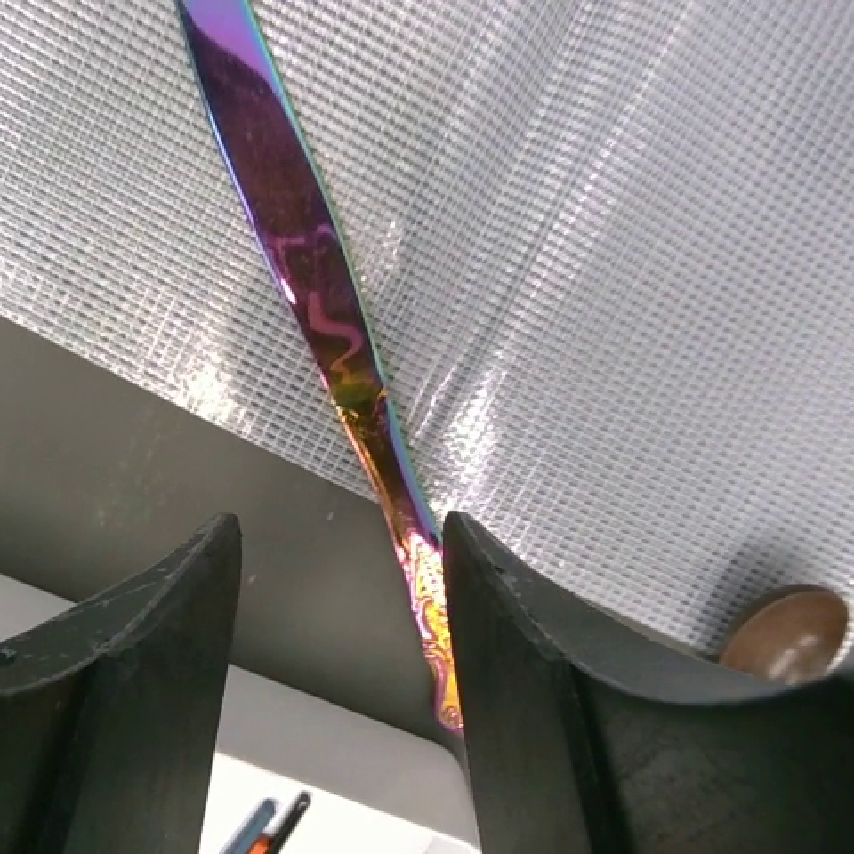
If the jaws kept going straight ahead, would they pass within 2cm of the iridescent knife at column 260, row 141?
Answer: no
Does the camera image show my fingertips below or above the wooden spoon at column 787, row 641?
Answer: above
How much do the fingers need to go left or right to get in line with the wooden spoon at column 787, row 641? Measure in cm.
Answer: 12.0cm right
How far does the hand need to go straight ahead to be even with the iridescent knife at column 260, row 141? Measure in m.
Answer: ~0.078m
